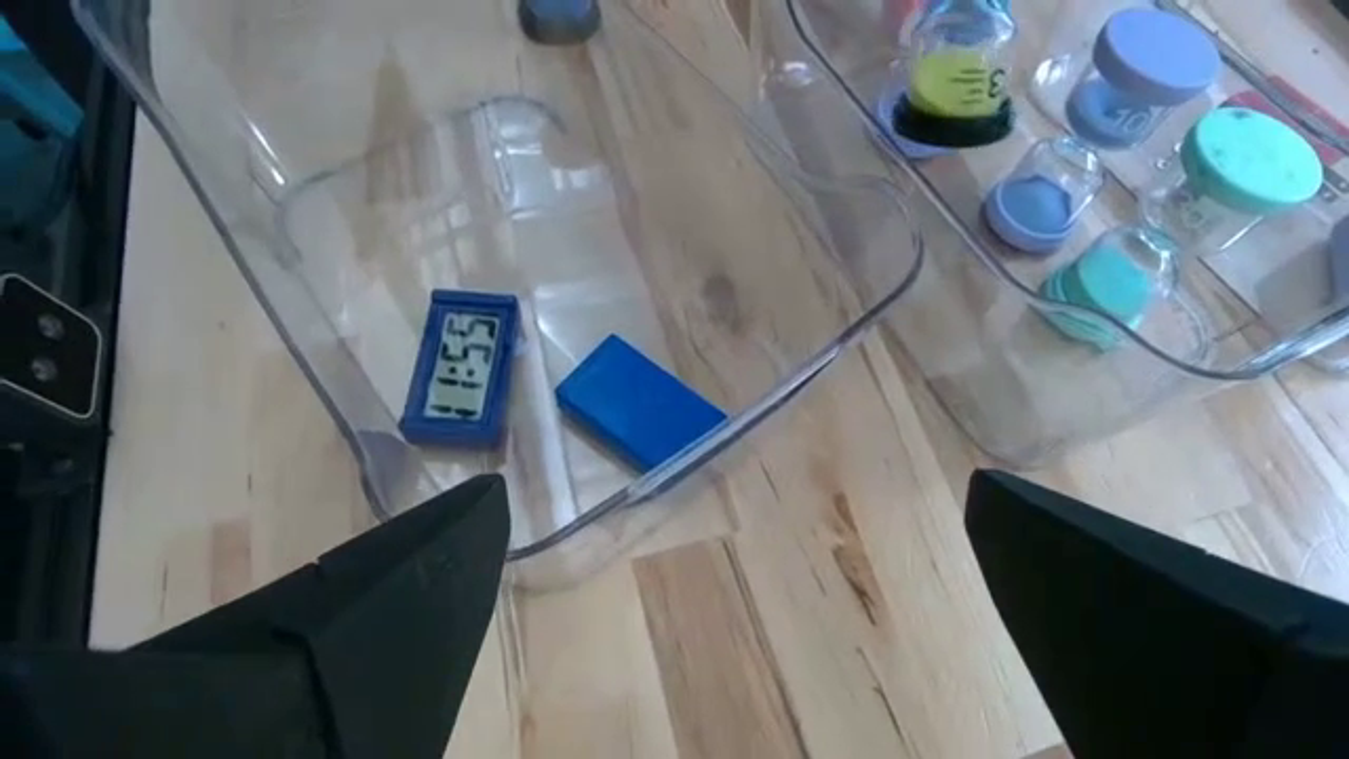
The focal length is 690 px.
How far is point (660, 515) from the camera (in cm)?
26.1
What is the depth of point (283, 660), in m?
0.055
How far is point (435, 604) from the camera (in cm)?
8.0
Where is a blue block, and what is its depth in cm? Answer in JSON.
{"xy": [624, 399], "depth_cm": 25.9}
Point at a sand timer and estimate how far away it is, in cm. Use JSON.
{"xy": [953, 108], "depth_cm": 25.3}
